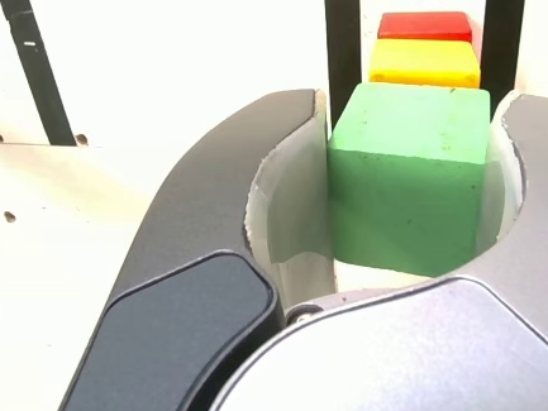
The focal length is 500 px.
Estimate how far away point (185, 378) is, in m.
0.059
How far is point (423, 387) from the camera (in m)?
0.052
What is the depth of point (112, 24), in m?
0.278
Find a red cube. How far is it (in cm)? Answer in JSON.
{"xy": [398, 25], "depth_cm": 22.4}
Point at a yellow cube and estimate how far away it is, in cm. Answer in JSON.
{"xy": [400, 61], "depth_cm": 18.6}
